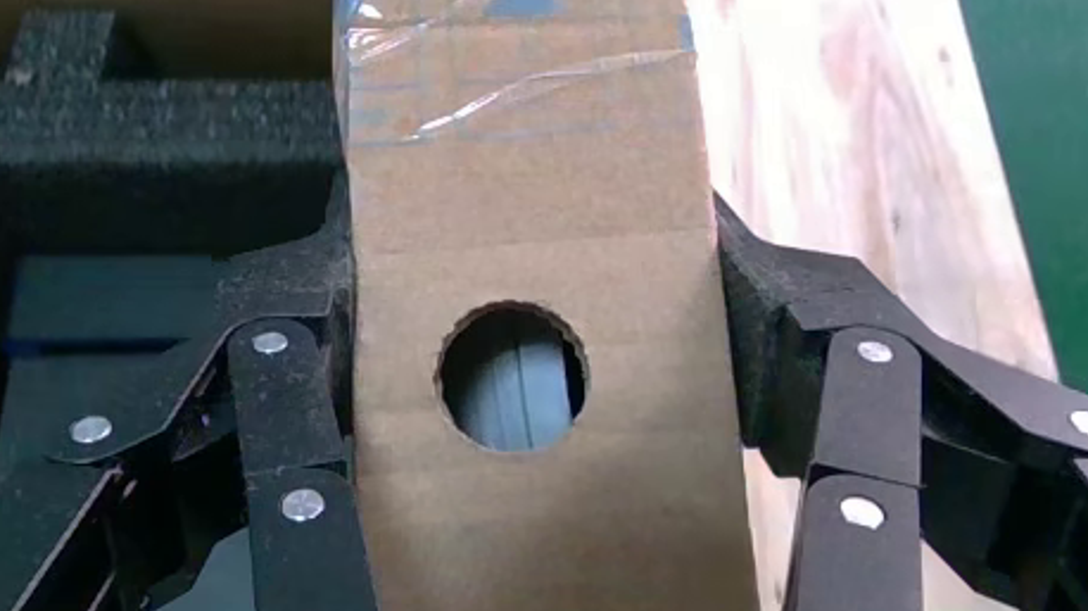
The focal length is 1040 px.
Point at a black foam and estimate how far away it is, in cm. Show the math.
Pixel: (62, 160)
Opposite edges: (41, 12), (114, 253)
Size in the image = √((114 - 41)² + (253 - 12)²) = 252 px
Physical size ≈ 10.8 cm
Depth = focal length × physical size / size in the image = 1040 × 10.8 / 252 = 44.6 cm
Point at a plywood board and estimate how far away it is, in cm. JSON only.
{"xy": [846, 120], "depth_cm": 126.7}
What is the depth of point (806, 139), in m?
1.25
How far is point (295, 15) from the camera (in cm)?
46.4
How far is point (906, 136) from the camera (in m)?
1.26
